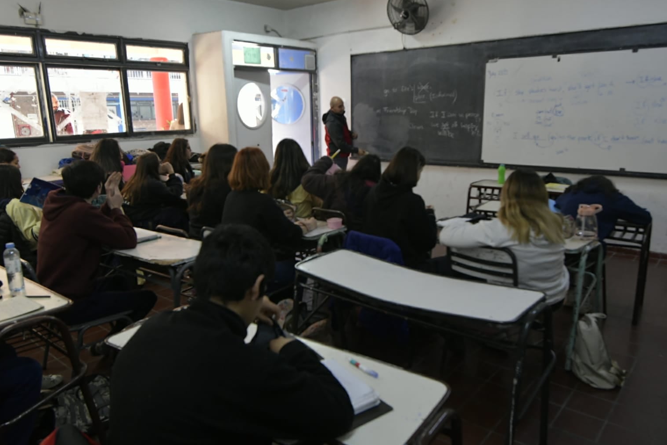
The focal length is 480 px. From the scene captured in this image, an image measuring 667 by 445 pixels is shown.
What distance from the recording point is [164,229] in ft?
10.4

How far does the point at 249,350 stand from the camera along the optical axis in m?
0.94

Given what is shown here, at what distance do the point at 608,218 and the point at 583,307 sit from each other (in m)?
0.65

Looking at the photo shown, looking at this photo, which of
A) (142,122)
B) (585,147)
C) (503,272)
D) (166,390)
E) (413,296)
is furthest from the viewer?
(142,122)

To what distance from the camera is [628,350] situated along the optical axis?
109 inches

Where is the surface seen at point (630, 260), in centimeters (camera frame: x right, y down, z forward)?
(278, 35, 444)

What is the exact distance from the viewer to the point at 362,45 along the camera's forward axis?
6.51 metres

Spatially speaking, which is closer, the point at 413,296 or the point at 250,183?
the point at 413,296

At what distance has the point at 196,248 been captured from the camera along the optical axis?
2627 millimetres

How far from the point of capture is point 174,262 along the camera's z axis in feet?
7.83

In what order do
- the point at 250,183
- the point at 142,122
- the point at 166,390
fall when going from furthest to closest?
the point at 142,122 > the point at 250,183 > the point at 166,390

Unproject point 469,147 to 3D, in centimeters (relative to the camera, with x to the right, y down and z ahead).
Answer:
(162, -89, 567)

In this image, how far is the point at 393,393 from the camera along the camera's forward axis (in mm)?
1251

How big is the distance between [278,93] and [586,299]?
220 inches

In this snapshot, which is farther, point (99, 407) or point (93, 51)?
point (93, 51)

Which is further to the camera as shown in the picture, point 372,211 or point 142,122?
point 142,122

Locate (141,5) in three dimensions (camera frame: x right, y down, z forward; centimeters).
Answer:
(-227, -257, 569)

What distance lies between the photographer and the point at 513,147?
530 cm

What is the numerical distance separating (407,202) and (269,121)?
461cm

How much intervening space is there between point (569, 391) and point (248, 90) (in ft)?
17.5

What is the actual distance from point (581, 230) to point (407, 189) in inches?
40.2

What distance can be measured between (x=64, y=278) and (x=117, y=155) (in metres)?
2.19

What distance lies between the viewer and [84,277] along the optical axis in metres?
2.33
